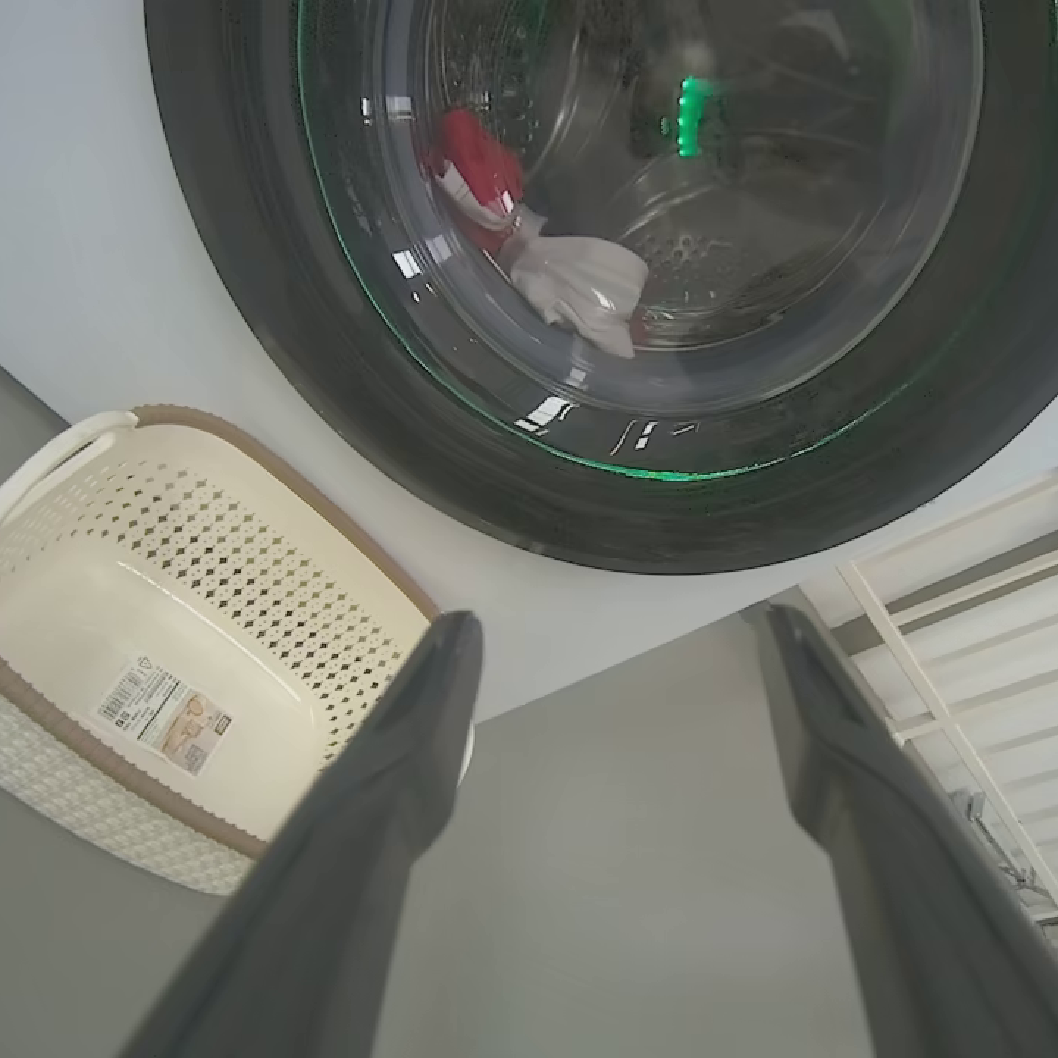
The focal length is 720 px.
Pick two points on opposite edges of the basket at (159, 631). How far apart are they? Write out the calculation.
Real size ≈ 24.5 cm
Endpoints: (30, 804), (285, 465)
Size in pixels = √((285 − 30)² + (804 − 465)²) = 424 px
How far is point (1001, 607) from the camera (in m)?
1.641
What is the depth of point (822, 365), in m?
0.421
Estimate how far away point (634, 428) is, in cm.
45.1
